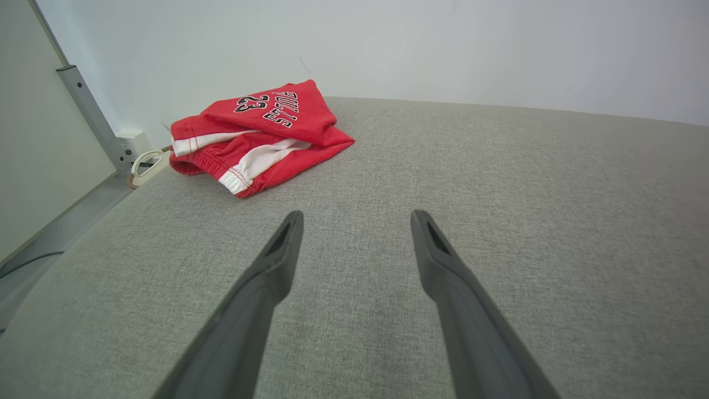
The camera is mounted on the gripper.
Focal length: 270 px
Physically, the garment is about 16.0 cm in length.
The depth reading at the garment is 24.1 cm.
